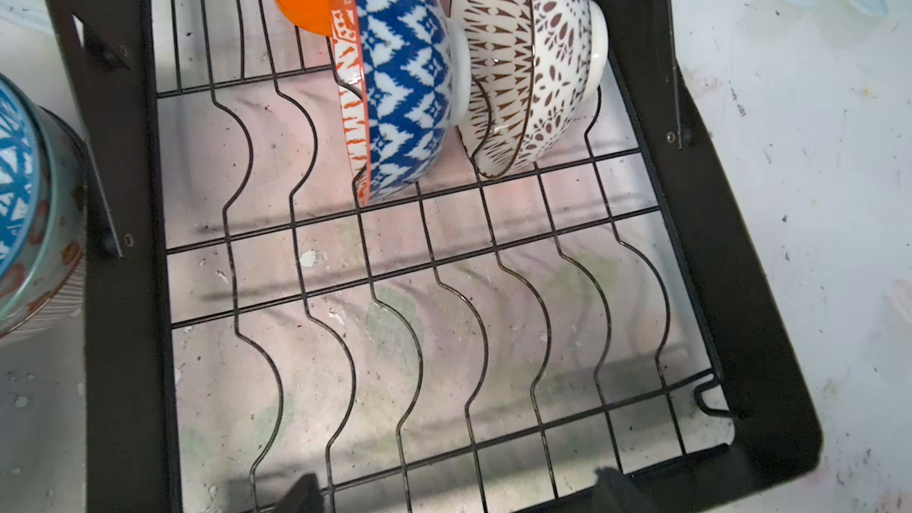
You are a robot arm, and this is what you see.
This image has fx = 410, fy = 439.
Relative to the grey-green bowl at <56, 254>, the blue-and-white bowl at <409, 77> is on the right in the image.
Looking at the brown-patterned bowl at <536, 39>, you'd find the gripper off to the left in this shot.
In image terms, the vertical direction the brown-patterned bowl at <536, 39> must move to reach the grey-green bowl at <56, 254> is down.
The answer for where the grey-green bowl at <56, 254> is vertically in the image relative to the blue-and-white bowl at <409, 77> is down.
